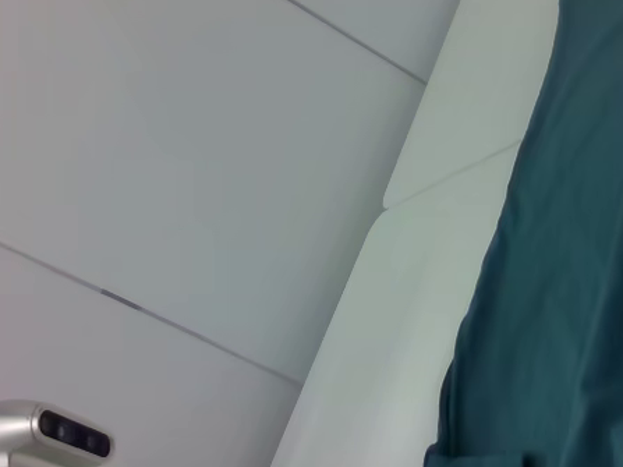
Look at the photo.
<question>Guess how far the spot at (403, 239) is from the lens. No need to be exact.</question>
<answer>I'd estimate 85 centimeters.</answer>
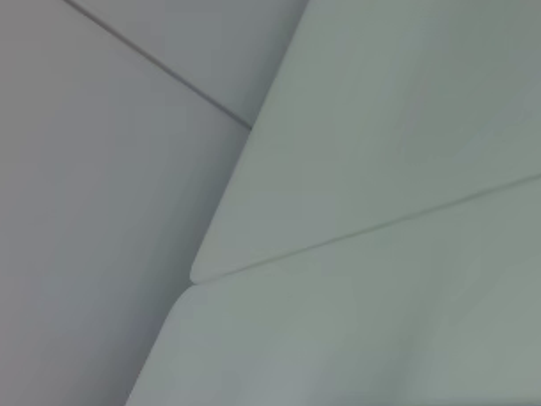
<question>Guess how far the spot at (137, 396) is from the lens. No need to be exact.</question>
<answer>I'd estimate 97 centimeters.</answer>
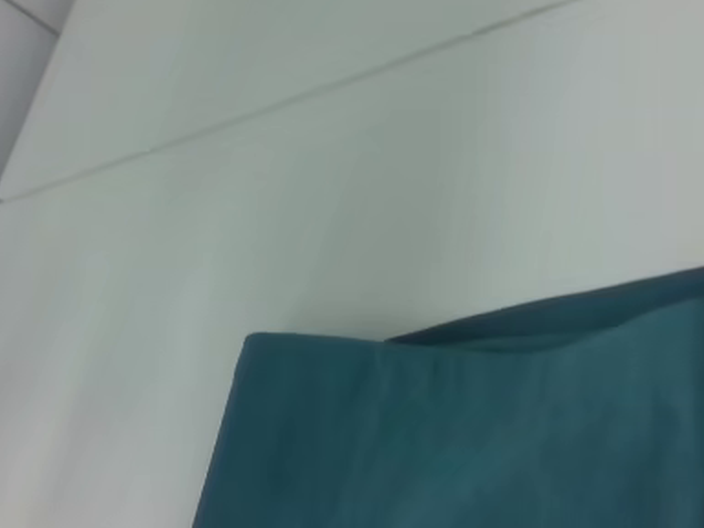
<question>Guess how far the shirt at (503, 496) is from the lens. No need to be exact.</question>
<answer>I'd estimate 37 centimeters.</answer>
